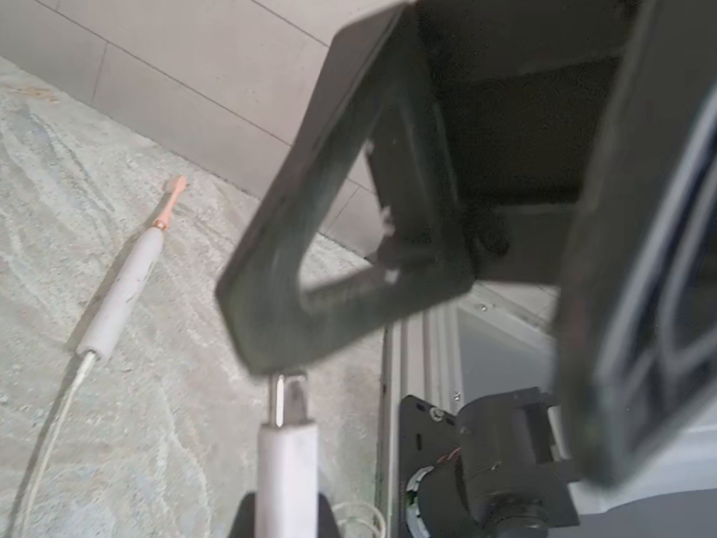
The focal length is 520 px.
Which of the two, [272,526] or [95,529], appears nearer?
[272,526]

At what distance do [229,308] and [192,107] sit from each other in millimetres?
535

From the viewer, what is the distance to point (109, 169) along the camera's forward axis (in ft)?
1.578

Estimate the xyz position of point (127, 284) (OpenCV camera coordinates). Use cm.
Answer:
(-18.9, 1.2, 40.3)

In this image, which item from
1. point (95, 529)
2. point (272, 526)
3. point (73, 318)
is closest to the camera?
point (272, 526)

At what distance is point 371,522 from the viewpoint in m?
0.446

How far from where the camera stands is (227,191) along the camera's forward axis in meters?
0.560

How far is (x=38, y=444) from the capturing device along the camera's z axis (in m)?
0.330

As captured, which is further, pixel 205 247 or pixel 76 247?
pixel 205 247

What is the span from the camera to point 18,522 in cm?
30.4

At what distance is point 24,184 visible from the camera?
1.377ft

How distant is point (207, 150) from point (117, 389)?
0.305 m

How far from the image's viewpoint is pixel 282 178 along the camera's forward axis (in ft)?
0.302

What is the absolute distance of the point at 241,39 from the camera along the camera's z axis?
1.667ft

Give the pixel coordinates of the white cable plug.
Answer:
(291,445)

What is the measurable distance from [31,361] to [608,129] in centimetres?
39.4

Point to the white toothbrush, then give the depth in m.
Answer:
[124,291], 0.400 m

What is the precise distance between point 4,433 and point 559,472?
1.196 ft

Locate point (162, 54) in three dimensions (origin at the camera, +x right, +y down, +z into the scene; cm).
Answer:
(-21.3, -21.5, 51.8)
